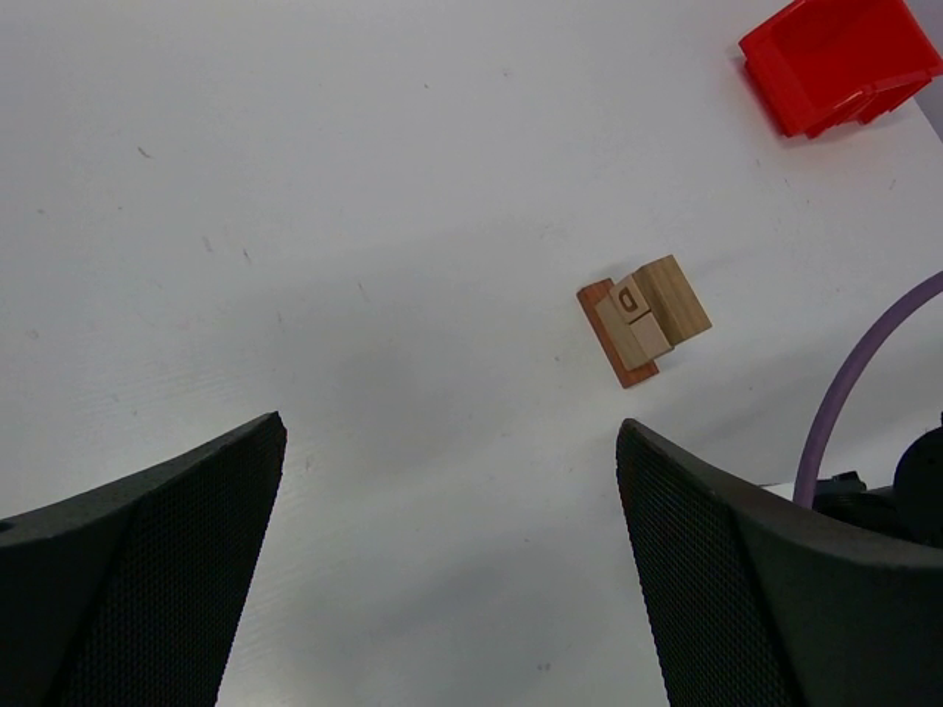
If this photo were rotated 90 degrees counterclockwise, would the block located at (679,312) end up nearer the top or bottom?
Top
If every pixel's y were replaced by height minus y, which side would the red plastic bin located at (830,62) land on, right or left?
Right
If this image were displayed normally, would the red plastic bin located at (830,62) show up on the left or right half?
Right
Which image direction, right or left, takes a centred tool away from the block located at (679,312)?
Left
